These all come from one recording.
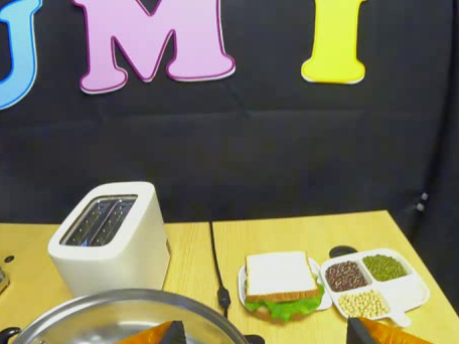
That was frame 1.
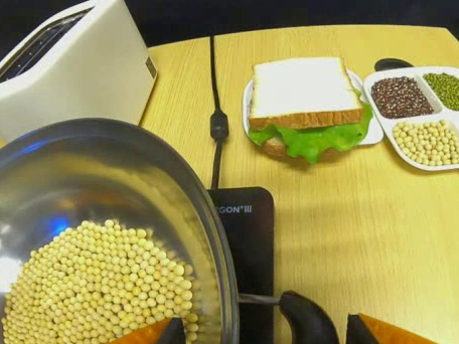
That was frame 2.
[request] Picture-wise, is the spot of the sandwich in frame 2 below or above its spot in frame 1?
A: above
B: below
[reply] A: above
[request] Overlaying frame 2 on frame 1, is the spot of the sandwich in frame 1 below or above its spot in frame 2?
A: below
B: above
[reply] A: below
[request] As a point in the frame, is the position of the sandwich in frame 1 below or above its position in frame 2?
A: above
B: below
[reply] B: below
